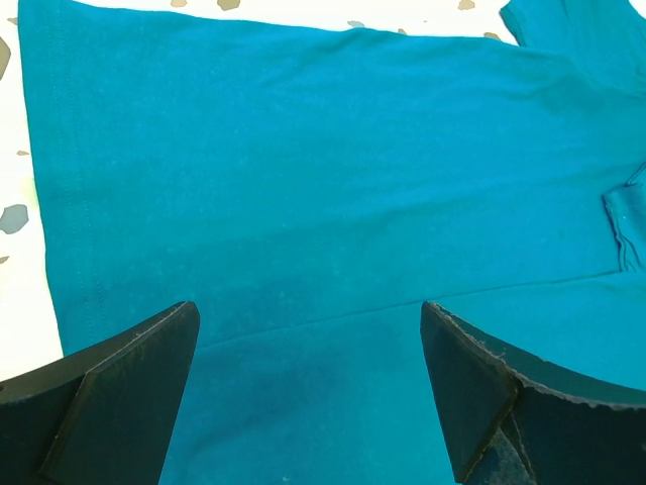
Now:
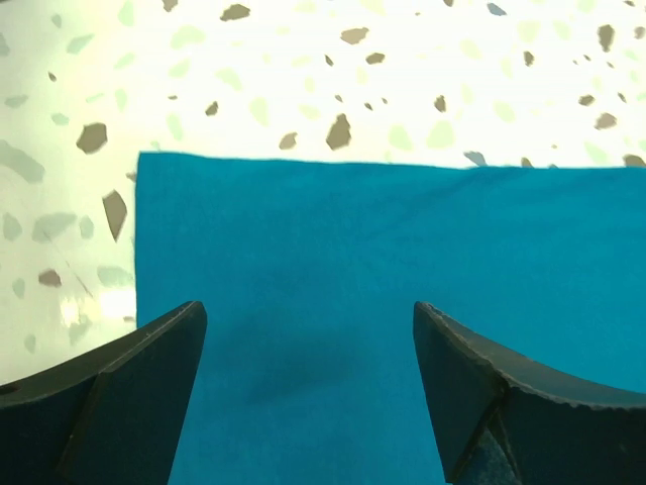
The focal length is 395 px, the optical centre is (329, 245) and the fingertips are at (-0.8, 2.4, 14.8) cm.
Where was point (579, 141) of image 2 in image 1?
[446, 18]
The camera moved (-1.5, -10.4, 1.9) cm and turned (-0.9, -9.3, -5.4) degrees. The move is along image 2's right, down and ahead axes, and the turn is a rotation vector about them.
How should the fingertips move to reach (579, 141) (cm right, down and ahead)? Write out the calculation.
In image 1: (446, 18)
Lens distortion: small
Without the rotation = (446, 18) rotated by (0.9, 9.3, 5.4) degrees = (545, 10)
Disparity in y = 10 - 141 = -131 px
Pixels from centre = 10 - 245 = -235 px
Depth = (focal length * move down - pixels from centre * move ahead) / disparity = (395 * (-10.4) - (-235) * 1.9) / (-131) = (-4108 - (-446.5)) / (-131) = -3661.5 / (-131) = 28.0 cm
Right of the camera: about 18.0 cm
Down from the camera: about -7.4 cm
From the fingertips = (right, down, depth) - fingertips = (18.0, -7.4, 28.0) - (-0.8, 2.4, 14.8) = (18.8, -9.8, 13.2) cm
Would closing now pinch that exact spot? no
